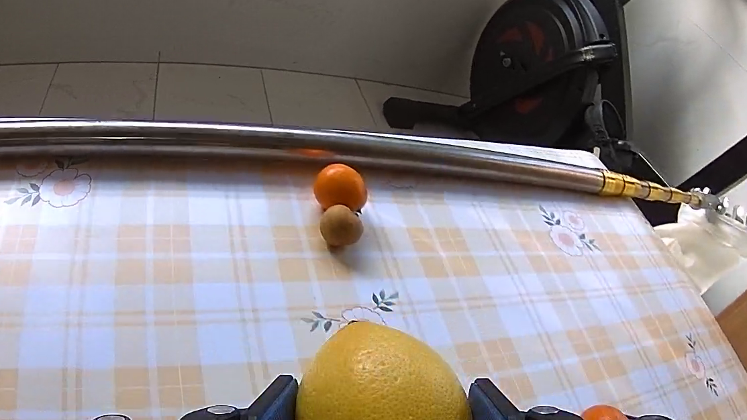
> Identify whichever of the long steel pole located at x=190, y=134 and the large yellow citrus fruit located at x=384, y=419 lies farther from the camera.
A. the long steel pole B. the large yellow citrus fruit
A. the long steel pole
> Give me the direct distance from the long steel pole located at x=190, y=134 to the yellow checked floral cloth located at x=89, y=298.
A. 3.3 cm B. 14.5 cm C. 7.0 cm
B. 14.5 cm
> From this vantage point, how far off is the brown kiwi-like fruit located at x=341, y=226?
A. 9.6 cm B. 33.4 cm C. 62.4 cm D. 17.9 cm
B. 33.4 cm
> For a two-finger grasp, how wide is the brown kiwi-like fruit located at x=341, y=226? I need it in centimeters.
2.8 cm
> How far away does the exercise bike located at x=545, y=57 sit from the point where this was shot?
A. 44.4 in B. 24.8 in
A. 44.4 in
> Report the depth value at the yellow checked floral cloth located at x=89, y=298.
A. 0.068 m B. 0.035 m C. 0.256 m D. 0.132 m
C. 0.256 m
